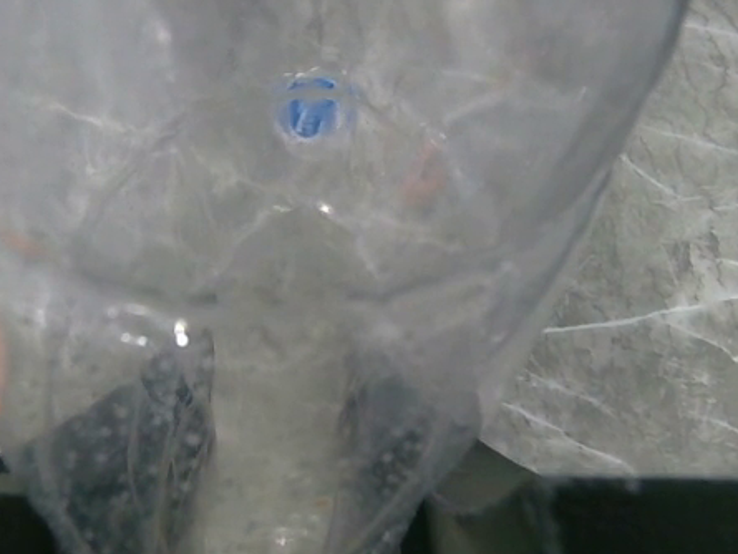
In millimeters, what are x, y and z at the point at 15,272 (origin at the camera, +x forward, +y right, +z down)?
(263, -150, -2)

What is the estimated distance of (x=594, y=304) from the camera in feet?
0.840

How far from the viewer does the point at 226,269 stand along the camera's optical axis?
10.05 inches

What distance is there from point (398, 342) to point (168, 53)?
16.6 cm

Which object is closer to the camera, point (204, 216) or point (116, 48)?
point (204, 216)

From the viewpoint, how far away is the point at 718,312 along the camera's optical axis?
25.0 centimetres

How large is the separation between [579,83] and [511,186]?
0.054 metres

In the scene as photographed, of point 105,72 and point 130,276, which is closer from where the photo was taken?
point 130,276

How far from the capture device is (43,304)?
0.257 metres

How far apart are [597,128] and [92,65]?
22.1 centimetres

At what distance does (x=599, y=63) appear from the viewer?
0.274 m

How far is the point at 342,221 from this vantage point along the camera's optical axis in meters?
0.260

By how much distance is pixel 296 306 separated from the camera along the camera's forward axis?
24.8 cm

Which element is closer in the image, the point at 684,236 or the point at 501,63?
the point at 684,236

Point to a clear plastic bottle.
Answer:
(282,306)

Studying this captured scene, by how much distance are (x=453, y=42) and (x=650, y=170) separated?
0.319 feet

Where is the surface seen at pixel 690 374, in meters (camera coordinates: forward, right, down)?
(0.246, 0.116, 0.035)

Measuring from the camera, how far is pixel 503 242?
256 mm
